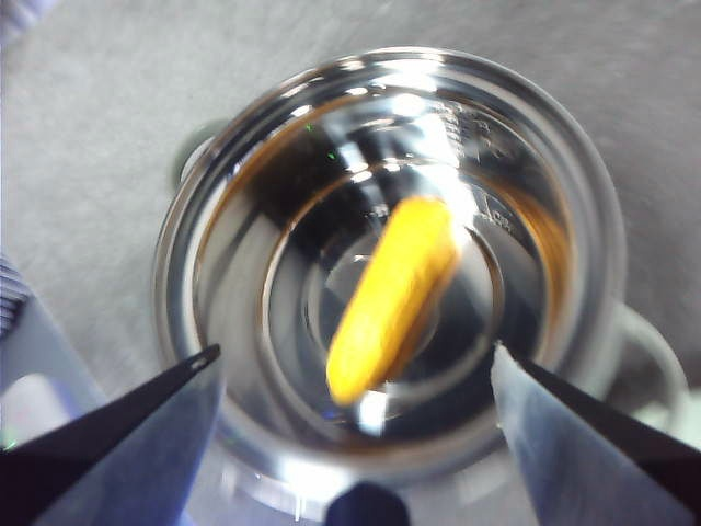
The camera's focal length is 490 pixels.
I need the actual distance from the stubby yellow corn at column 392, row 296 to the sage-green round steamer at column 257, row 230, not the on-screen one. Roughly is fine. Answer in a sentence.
Between the stubby yellow corn at column 392, row 296 and the sage-green round steamer at column 257, row 230, the distance is 11 centimetres.

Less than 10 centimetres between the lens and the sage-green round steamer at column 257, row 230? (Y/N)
N

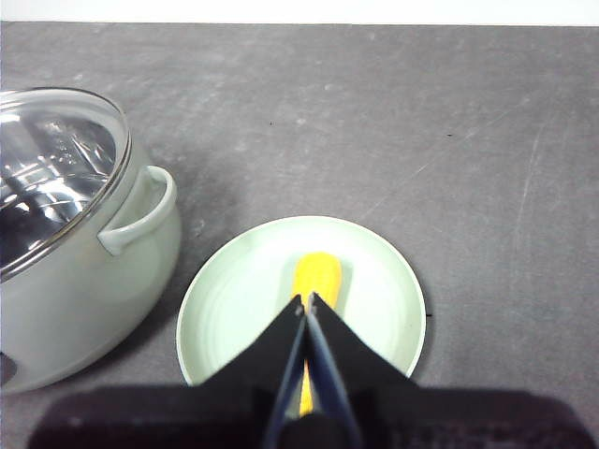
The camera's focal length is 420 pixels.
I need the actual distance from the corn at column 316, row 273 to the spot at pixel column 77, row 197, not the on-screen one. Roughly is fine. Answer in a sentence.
Between the corn at column 316, row 273 and the spot at pixel column 77, row 197, the distance is 27 centimetres.

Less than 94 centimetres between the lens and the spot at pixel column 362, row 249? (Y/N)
Y

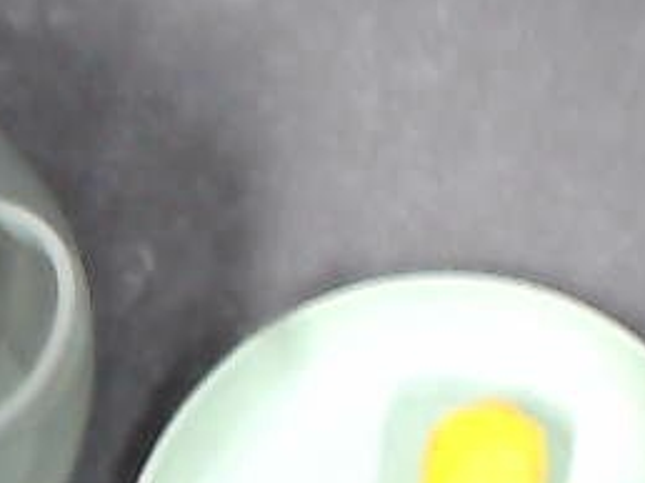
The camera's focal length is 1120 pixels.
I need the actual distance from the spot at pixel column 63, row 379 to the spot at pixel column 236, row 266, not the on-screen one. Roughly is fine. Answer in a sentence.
Between the spot at pixel column 63, row 379 and the spot at pixel column 236, row 266, the distance is 15 centimetres.

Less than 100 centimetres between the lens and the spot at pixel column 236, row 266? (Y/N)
Y

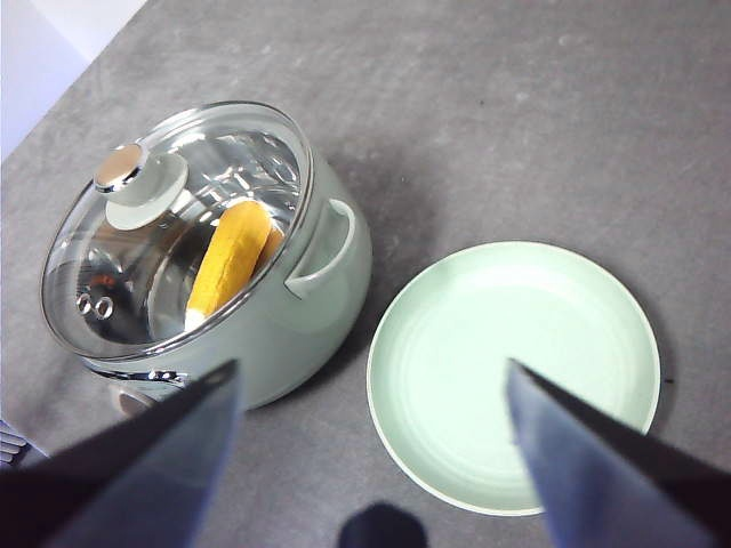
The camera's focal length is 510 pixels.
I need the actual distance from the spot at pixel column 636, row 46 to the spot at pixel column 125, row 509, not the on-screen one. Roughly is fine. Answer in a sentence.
Between the spot at pixel column 636, row 46 and the spot at pixel column 125, row 509, the distance is 58 centimetres.

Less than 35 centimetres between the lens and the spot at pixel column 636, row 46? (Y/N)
N

